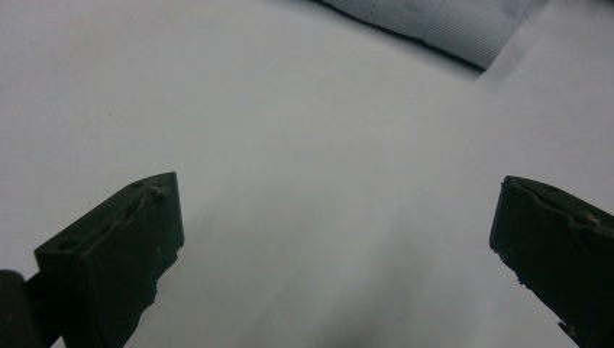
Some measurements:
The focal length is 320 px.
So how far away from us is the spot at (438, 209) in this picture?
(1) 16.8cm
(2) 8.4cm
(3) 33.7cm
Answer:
(1)
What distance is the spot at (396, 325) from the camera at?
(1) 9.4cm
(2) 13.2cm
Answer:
(2)
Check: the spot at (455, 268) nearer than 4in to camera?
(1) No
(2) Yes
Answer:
(1)
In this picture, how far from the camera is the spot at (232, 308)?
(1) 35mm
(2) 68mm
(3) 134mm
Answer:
(3)
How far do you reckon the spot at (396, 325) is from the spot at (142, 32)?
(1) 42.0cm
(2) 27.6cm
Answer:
(2)
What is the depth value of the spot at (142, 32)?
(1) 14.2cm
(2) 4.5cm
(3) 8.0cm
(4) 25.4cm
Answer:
(4)
